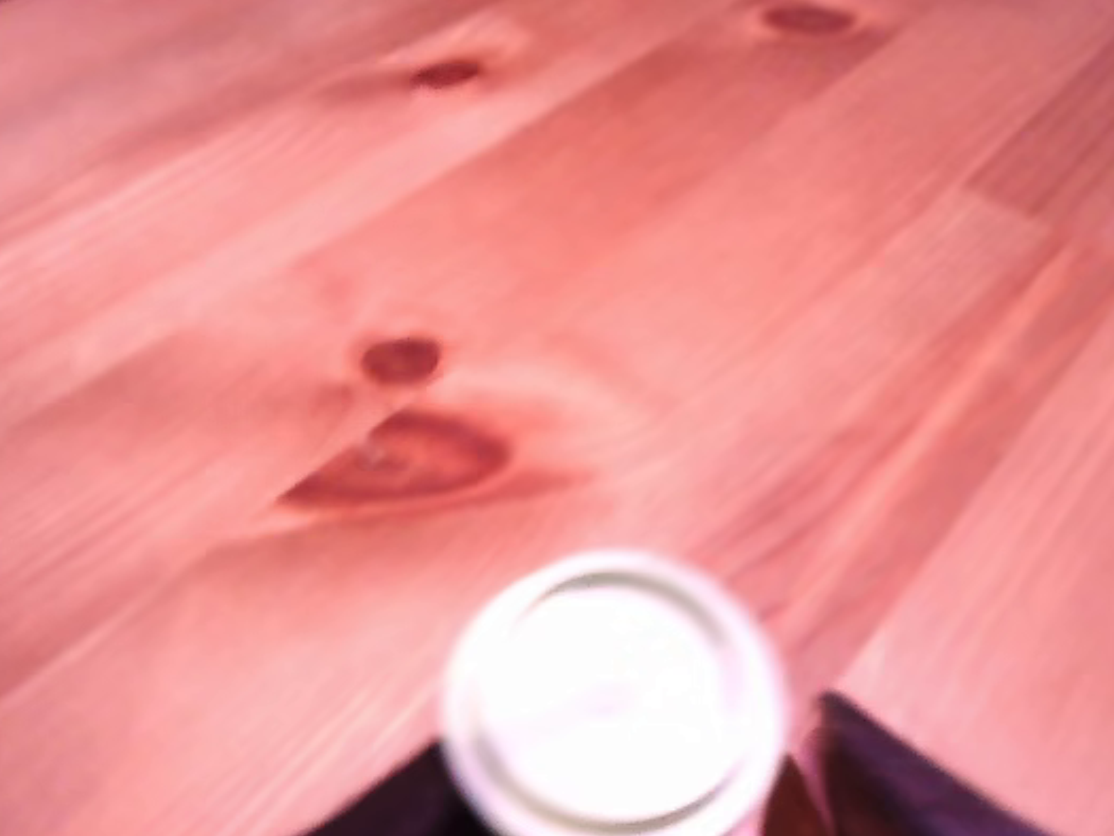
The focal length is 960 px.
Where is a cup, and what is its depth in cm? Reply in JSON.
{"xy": [616, 701], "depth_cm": 10.2}
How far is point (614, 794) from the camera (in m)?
0.10
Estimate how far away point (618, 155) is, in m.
0.24
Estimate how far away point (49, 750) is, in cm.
13.7
